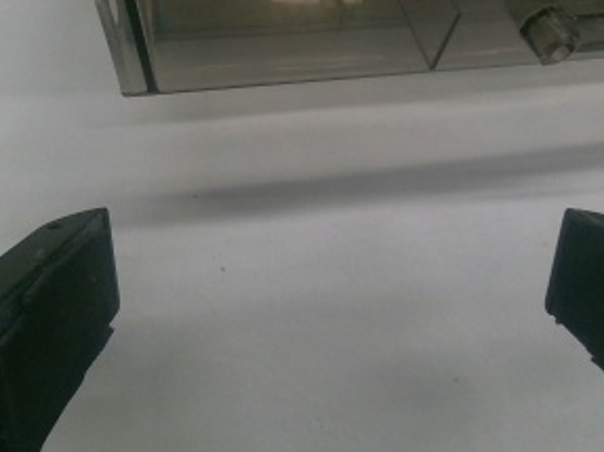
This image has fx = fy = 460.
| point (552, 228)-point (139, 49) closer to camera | point (139, 49) |
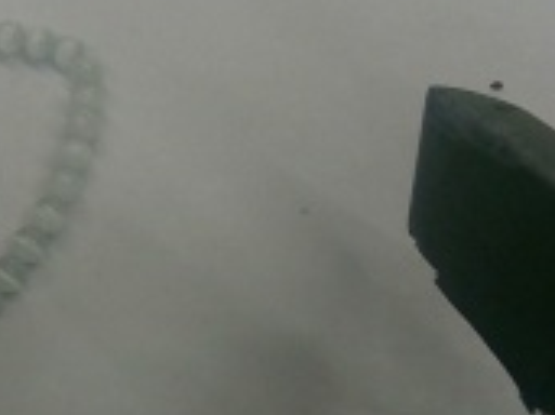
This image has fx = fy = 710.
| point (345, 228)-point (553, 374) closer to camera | point (553, 374) |
